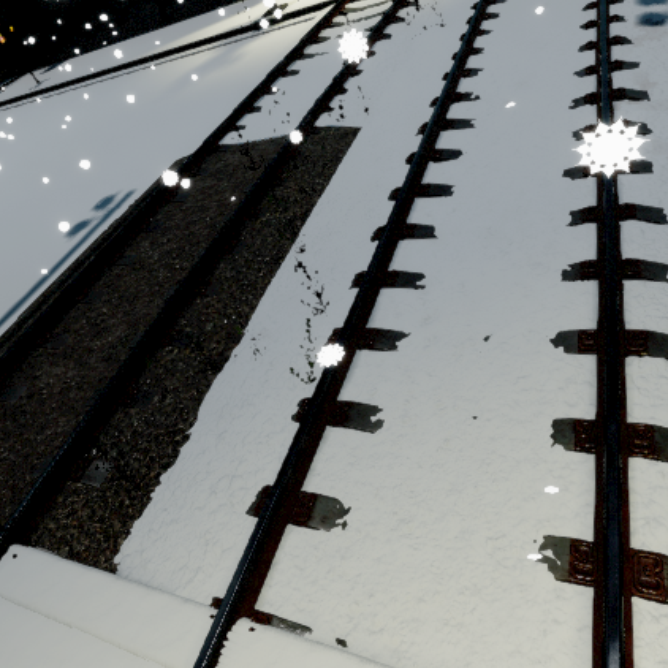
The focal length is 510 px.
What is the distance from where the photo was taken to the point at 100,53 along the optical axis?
73.9ft

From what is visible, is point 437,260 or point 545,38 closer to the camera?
point 437,260

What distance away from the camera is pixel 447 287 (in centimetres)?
470

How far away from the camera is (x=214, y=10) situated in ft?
66.7

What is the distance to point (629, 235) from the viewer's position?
4330 millimetres

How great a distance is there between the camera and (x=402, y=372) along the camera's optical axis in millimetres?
4165

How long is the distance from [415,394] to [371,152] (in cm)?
451

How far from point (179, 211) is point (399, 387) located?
5628mm

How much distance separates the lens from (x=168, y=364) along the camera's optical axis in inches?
212

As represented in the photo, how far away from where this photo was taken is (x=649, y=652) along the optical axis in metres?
2.40

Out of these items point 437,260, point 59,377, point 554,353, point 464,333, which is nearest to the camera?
point 554,353

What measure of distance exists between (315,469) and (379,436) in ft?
1.75

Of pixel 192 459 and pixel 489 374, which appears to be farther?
pixel 192 459

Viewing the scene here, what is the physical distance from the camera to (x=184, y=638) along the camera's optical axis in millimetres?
3175

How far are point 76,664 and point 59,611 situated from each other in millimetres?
429

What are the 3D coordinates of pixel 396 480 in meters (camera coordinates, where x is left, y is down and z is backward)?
(-0.44, 1.02, -3.51)

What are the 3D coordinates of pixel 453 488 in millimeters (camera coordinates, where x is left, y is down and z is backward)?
(-802, 1025, -3348)

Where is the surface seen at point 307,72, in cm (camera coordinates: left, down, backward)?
(54, -569, -1098)

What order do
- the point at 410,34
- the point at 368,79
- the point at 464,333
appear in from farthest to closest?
1. the point at 410,34
2. the point at 368,79
3. the point at 464,333

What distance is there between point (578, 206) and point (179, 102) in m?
11.7

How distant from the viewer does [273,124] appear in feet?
31.3

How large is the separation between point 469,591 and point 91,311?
5.88 meters

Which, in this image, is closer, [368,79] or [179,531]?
[179,531]
